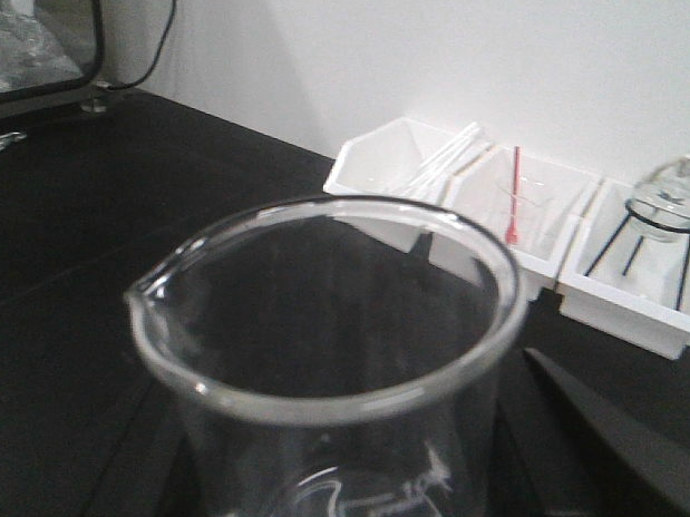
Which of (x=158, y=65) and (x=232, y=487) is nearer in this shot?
(x=232, y=487)

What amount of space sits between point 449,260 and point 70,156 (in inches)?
34.46

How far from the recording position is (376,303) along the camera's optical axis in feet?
0.40

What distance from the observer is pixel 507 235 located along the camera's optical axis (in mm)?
757

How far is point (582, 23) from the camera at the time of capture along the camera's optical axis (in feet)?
2.34

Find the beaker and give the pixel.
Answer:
(338, 409)

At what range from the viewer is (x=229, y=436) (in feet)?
0.27

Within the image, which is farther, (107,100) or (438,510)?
(107,100)

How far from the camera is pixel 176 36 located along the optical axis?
3.507ft

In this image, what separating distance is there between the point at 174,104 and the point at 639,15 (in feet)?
2.77

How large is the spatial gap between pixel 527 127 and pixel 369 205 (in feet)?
2.45

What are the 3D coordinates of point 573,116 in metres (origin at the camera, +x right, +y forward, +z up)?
(0.318, 0.765, 0.198)

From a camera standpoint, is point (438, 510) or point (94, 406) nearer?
point (438, 510)

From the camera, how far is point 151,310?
0.344 feet

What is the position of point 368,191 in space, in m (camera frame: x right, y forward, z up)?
(0.034, 0.804, 0.099)

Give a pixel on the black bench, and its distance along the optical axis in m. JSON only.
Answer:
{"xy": [126, 194], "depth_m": 0.776}

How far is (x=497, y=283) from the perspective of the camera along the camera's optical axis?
0.10 metres

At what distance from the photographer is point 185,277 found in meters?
0.11

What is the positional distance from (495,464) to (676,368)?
0.62 m
